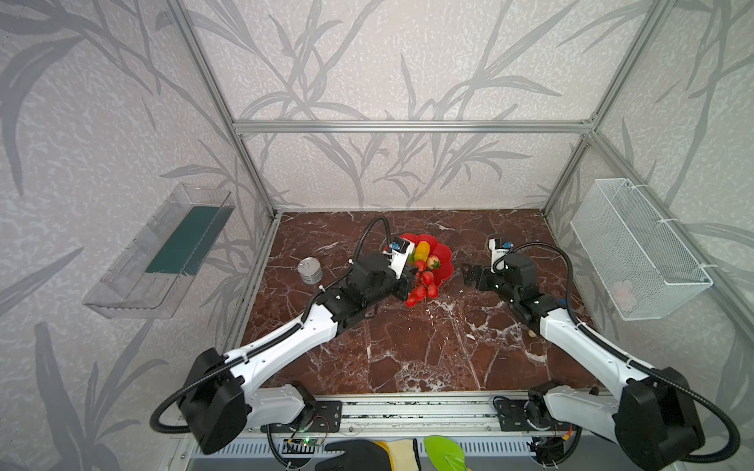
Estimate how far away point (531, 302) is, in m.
0.625
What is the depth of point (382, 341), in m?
0.886
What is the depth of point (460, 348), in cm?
87.5
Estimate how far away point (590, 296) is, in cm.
102.6
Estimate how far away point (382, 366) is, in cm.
84.3
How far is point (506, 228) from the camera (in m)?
1.191
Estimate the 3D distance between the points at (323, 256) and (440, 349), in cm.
53.2
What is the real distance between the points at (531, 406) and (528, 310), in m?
0.248
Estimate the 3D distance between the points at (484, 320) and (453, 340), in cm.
12.7
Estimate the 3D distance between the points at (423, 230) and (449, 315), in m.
0.373
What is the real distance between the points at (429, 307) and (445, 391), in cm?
25.2
